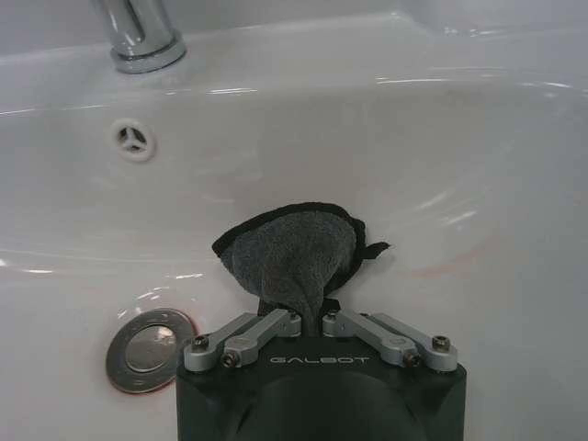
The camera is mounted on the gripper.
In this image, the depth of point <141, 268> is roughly 0.27 m.
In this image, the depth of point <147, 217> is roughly 0.26 m.
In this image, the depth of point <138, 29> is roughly 0.23 m.
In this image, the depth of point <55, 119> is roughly 0.23 m.
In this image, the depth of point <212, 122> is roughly 0.22 m.
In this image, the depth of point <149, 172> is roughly 0.24 m.
